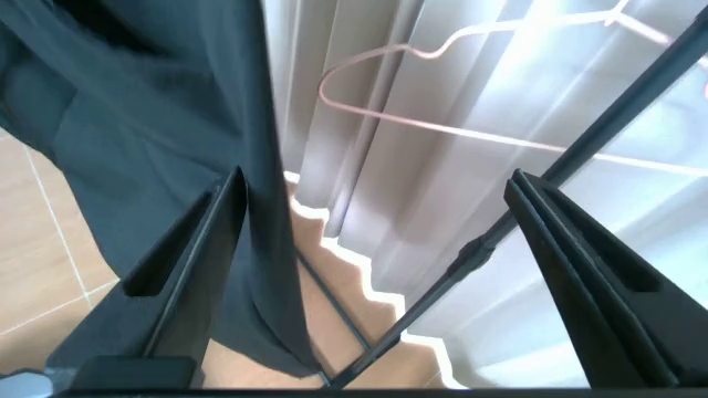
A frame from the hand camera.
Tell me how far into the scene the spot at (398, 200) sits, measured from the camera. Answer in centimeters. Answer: 108.3 cm
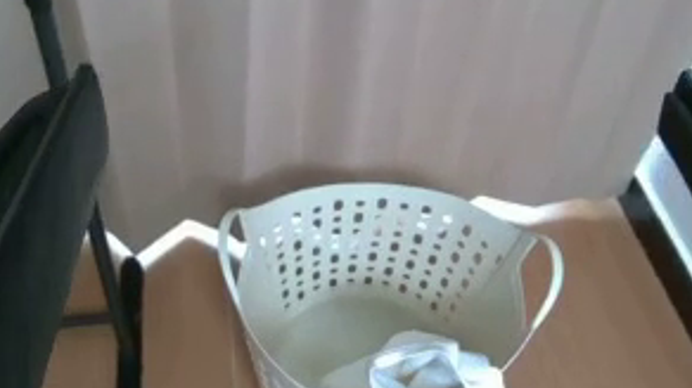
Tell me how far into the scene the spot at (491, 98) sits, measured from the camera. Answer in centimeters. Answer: 136.7 cm
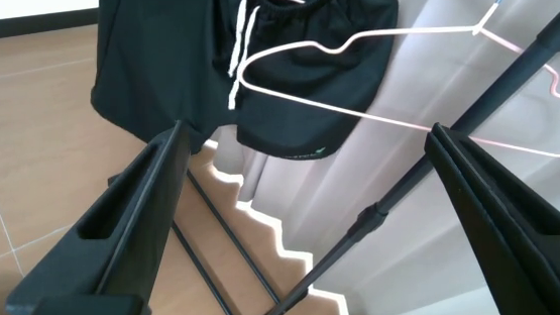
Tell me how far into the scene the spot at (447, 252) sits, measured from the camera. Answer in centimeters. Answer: 76.4 cm
